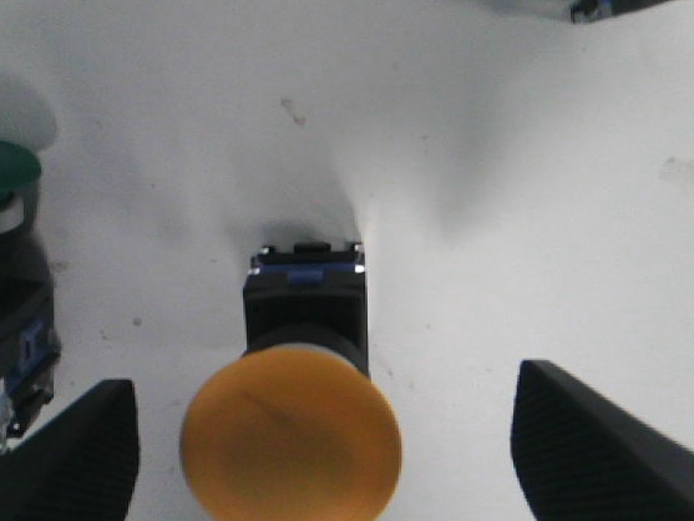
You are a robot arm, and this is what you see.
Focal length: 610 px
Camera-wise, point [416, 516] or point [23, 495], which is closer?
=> point [23, 495]
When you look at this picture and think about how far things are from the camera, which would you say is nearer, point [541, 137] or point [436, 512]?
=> point [541, 137]
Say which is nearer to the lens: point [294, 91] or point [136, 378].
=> point [294, 91]
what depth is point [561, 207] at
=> 17.4 cm
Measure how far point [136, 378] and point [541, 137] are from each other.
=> 14.1 cm
